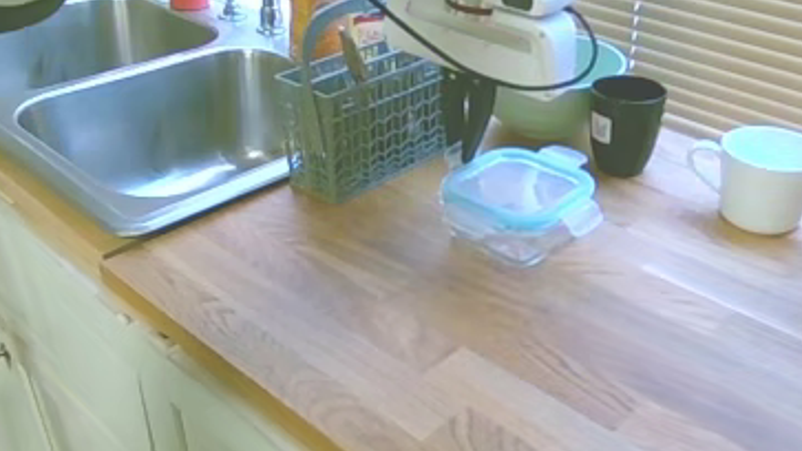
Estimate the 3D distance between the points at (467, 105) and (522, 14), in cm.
12.6
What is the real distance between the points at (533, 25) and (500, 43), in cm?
4.8
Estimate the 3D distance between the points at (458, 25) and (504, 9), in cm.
6.7
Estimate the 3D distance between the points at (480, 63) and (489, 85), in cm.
2.5
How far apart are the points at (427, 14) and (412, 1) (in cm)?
2.1
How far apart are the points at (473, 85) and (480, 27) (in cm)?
6.0
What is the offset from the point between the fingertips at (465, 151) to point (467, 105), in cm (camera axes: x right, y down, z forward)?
0.1, -4.3, -3.9
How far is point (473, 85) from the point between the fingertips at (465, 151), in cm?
8.1
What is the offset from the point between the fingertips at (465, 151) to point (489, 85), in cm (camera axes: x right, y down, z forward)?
2.2, -5.9, -6.4
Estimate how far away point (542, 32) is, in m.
0.73
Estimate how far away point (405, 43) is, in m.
0.84
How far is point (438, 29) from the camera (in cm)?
81.2
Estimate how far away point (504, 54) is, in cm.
77.5
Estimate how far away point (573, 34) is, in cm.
75.8
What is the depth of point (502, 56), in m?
0.78
